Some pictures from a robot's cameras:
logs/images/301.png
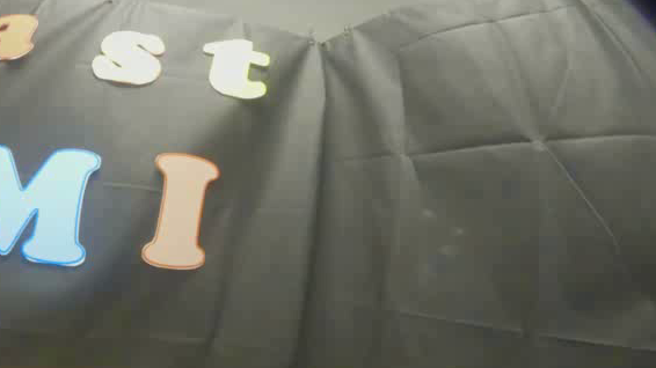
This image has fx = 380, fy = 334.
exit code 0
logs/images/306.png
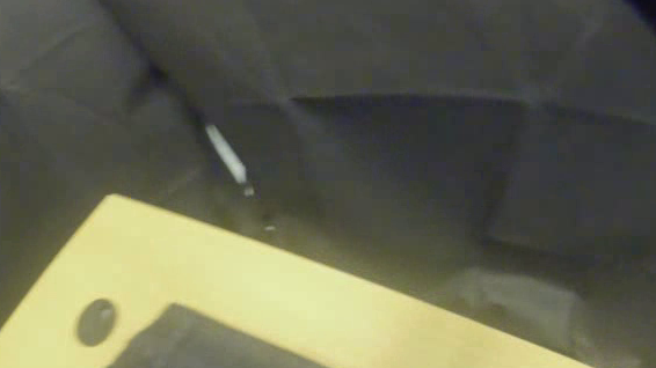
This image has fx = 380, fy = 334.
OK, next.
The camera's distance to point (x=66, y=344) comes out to 10.1 inches.
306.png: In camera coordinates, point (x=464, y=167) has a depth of 17.6 inches.
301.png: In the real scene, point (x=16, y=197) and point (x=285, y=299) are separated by 25.4 inches, point to point.
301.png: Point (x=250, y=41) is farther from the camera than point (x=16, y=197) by 18.8 inches.
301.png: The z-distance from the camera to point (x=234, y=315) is 28.8 inches.
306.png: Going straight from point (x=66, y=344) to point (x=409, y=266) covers 21.4 inches.
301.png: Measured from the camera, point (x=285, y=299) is 32.1 inches away.
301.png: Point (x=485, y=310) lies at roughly 25.0 inches from the camera.
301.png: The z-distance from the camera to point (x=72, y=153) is 24.9 inches.
